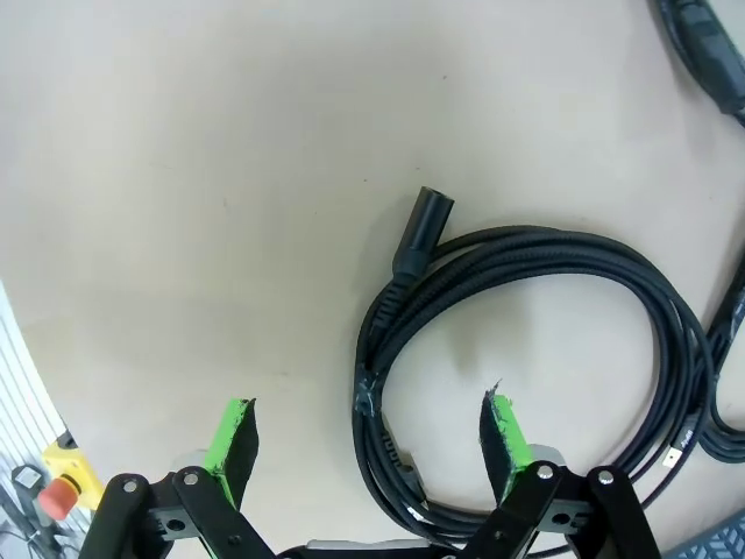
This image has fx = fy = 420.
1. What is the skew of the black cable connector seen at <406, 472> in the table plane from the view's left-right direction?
About 64 degrees.
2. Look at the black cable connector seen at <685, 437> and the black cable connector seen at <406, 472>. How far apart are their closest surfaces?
About 131 mm.
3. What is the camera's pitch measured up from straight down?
About 15 degrees.
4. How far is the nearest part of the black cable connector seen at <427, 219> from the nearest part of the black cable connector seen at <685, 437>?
About 157 mm.
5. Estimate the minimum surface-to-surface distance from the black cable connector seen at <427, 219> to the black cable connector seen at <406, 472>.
About 71 mm.
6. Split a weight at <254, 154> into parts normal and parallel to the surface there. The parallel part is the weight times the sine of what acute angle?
About 0 degrees.
